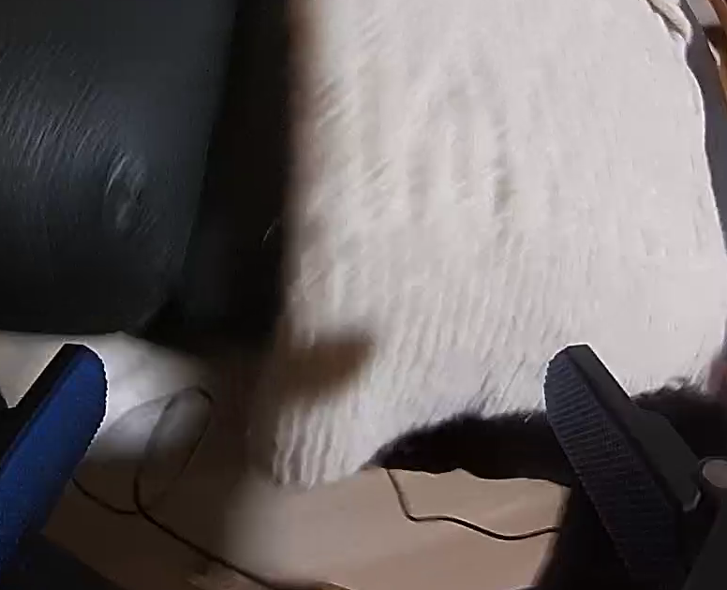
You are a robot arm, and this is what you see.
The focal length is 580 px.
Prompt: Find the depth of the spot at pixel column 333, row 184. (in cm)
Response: 12.9cm

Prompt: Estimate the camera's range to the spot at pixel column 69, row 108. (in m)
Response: 0.093m

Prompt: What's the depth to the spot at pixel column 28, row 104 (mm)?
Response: 87mm

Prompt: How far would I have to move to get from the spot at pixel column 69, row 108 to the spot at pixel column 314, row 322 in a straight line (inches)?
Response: 2.7in

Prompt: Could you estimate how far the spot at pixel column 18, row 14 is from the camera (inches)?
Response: 3.2in

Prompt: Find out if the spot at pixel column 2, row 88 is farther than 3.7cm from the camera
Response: Yes

